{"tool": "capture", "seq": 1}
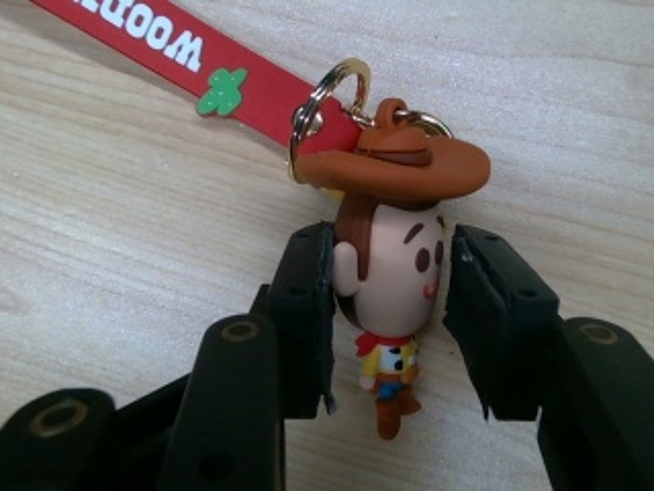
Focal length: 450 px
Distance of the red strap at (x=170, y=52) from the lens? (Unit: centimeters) 11.1cm, roughly.
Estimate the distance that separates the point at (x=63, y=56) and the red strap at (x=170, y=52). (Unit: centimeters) 3.1cm or so.
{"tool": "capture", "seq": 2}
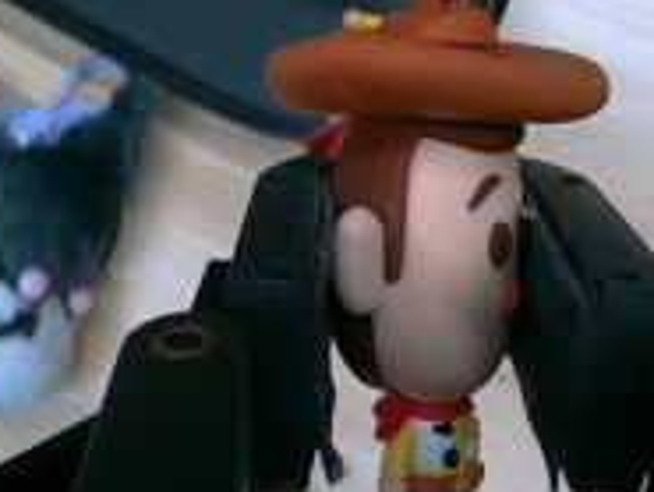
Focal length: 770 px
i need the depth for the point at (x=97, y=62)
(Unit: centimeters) Somewhere near 31.5cm.
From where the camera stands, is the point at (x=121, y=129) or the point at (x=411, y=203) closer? The point at (x=411, y=203), I think.
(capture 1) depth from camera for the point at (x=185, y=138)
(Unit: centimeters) I'd estimate 11.9cm.
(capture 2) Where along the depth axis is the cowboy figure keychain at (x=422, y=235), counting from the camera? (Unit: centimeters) I'd say 8.9cm.
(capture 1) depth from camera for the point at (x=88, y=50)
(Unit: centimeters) That's 11.9cm.
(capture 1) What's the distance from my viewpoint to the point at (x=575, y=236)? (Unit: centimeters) Roughly 11.5cm from the viewpoint.
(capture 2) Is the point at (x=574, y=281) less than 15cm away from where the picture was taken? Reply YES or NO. YES.
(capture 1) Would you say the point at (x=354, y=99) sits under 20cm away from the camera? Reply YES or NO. YES.
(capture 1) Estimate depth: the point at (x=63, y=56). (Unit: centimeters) It's 11.9cm away.
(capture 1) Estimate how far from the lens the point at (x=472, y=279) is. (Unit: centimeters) 8.3cm, roughly.
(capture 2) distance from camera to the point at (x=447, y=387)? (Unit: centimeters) Looks like 9.3cm.
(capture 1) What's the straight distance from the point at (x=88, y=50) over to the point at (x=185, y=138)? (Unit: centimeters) Estimated: 3.4cm.
